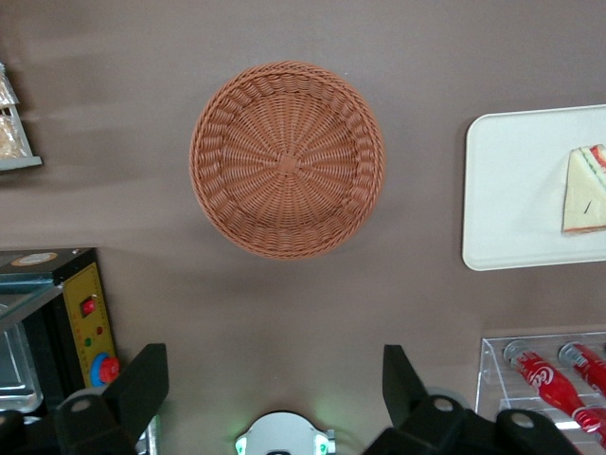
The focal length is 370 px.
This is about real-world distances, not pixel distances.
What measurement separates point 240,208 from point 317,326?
10.36 inches

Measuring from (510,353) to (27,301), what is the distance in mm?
788

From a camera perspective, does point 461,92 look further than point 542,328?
No

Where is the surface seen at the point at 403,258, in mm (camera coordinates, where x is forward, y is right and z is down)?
(651, 174, 46)

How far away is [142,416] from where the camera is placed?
0.412 ft

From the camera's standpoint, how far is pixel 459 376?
71.8 centimetres

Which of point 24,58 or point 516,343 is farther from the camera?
point 516,343

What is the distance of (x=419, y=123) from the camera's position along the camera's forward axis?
0.589 meters

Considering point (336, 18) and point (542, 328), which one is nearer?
point (336, 18)

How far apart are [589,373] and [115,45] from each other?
0.946m

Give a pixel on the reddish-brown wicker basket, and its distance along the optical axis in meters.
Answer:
[287, 158], 0.589 meters

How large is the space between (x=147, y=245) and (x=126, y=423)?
0.571 m

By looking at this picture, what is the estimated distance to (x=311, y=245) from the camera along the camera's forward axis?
1.958ft

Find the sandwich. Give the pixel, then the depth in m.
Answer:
(585,191), 0.589 m

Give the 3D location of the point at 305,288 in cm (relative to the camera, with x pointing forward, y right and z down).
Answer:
(66.5, 0.0, 10.1)

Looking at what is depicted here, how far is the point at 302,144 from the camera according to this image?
22.94 inches

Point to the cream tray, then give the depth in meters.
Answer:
[511,190], 0.618 meters

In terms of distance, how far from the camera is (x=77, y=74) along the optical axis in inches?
22.26

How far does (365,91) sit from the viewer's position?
0.575m

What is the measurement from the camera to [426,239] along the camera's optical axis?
0.642 m
